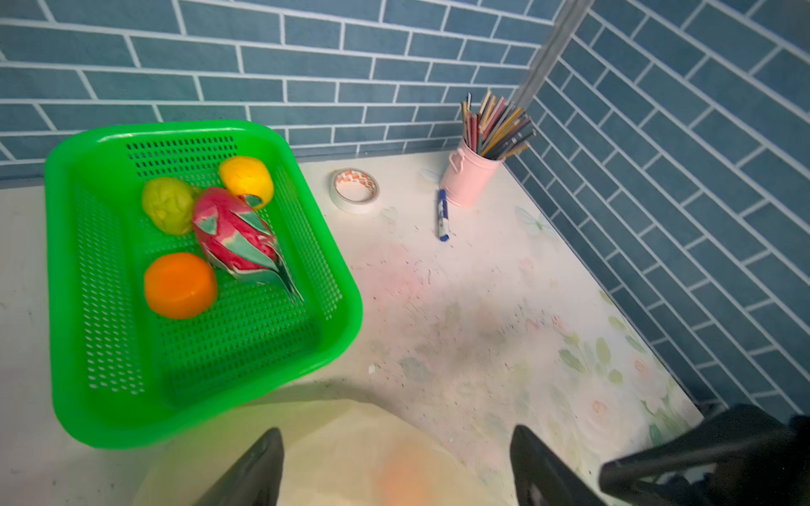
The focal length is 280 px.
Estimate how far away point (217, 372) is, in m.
0.35
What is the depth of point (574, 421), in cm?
44.4
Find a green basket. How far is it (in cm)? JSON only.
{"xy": [147, 373], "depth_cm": 32.0}
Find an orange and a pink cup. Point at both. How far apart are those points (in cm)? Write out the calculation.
Orange: pixel (178, 278), depth ≈ 33.3 cm
Pink cup: pixel (468, 174), depth ≈ 56.3 cm
Difference across the image ≈ 44.2 cm
Depth difference = 56.3 − 33.3 = 23.0 cm
Straight-line distance = √(difference across the image² + depth difference²) = √(44.2² + 23.0²) = 49.8 cm
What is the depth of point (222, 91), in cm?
44.2
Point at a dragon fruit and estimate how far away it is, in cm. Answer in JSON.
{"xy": [237, 241], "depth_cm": 35.6}
